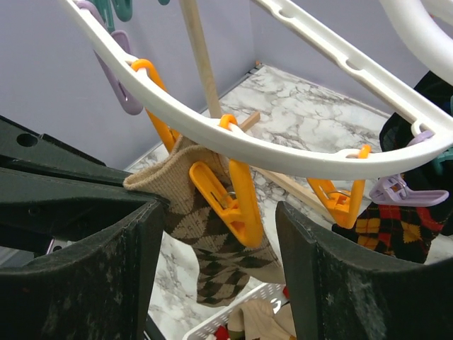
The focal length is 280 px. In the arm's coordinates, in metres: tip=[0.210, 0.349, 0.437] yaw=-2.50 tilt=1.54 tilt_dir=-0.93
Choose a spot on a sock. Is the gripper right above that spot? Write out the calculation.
Sock: pixel (227, 262)
Going straight down, the gripper lands at: (220, 215)
Offset right in the picture ≈ -0.008 m, ignoring height (the point only appears right of the landing spot because of the viewpoint)
Offset up in the picture ≈ 0.000 m
Picture right, in the arm's axes = (cos(yaw), sin(yaw)) = (cos(-2.50), sin(-2.50)) = (-0.801, -0.598)
Picture up, in the arm's axes = (-sin(yaw), cos(yaw)) = (0.598, -0.801)
Move = offset right · picture right + offset up · picture up = -0.008 · (-0.801, -0.598) + 0.000 · (0.598, -0.801) = (0.006, 0.005) m
Target = tip + move = (0.210, 0.349) + (0.006, 0.005) = (0.216, 0.354) m
Distance to move = √(0.006² + 0.005²) = 0.008 m
Lined up (within 0.02 m)? 0.008 < 0.02, so yes
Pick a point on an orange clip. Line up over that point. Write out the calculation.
Orange clip: pixel (239, 212)
Going straight down, the gripper lands at: (220, 215)
Offset right in the picture ≈ 0.012 m
Offset up in the picture ≈ -0.003 m
Picture right, in the arm's axes = (cos(yaw), sin(yaw)) = (cos(-2.50), sin(-2.50)) = (-0.801, -0.598)
Picture up, in the arm's axes = (-sin(yaw), cos(yaw)) = (0.598, -0.801)
Move = offset right · picture right + offset up · picture up = 0.012 · (-0.801, -0.598) + (-0.003) · (0.598, -0.801) = (-0.011, -0.005) m
Target = tip + move = (0.210, 0.349) + (-0.011, -0.005) = (0.199, 0.344) m
Distance to move = √((-0.011)² + (-0.005)²) = 0.012 m
Lined up already (within 0.02 m)? 0.012 < 0.02, so yes
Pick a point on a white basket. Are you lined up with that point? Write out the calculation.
White basket: pixel (270, 292)
Going straight down, the gripper lands at: (220, 215)
Offset right in the picture ≈ 0.016 m
Offset up in the picture ≈ 0.055 m, ignoring height (the point only appears below the landing spot because of the viewpoint)
Picture right, in the arm's axes = (cos(yaw), sin(yaw)) = (cos(-2.50), sin(-2.50)) = (-0.801, -0.598)
Picture up, in the arm's axes = (-sin(yaw), cos(yaw)) = (0.598, -0.801)
Move = offset right · picture right + offset up · picture up = 0.016 · (-0.801, -0.598) + 0.055 · (0.598, -0.801) = (0.020, -0.054) m
Target = tip + move = (0.210, 0.349) + (0.020, -0.054) = (0.230, 0.295) m
Distance to move = √(0.020² + (-0.054)²) = 0.058 m
Lined up (within 0.02 m)? 0.058 ≥ 0.02, so no
